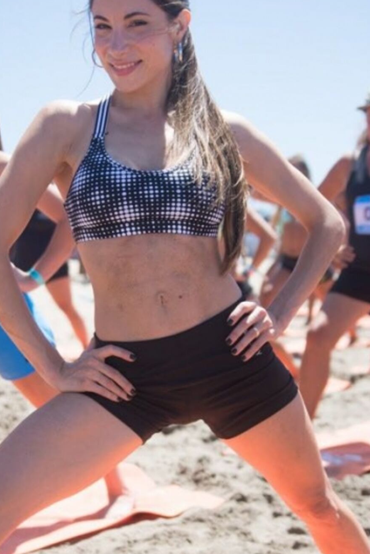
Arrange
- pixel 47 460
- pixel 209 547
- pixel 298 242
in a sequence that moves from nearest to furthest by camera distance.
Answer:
pixel 47 460 → pixel 209 547 → pixel 298 242

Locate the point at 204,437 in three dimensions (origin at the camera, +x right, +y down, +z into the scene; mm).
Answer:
(137, 1139, 5873)

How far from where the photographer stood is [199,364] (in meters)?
2.23

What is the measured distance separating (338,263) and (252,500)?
1.62m

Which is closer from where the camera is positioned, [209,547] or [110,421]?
[110,421]

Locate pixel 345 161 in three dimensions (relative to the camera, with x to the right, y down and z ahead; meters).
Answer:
(1.01, -0.73, 5.32)

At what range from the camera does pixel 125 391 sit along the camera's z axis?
7.02 ft

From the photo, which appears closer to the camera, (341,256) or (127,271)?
(127,271)

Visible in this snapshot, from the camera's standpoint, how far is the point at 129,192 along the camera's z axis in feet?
7.10

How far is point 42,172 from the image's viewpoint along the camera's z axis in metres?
2.19

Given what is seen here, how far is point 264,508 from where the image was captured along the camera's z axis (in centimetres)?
433

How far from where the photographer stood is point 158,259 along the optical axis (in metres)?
2.23

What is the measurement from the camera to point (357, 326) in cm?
1203

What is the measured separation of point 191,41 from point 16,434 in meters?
1.25

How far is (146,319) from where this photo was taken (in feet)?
7.31

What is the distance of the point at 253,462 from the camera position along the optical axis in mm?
2418

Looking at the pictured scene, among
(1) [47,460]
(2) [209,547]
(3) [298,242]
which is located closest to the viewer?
(1) [47,460]

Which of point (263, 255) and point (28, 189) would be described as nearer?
point (28, 189)

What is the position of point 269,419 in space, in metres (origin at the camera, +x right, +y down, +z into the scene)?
(0.24, 0.40, 2.35)

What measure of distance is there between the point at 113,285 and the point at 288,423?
0.64m

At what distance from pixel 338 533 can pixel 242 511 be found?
1.74m

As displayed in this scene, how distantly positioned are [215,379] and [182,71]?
92cm

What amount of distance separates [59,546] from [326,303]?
223 cm
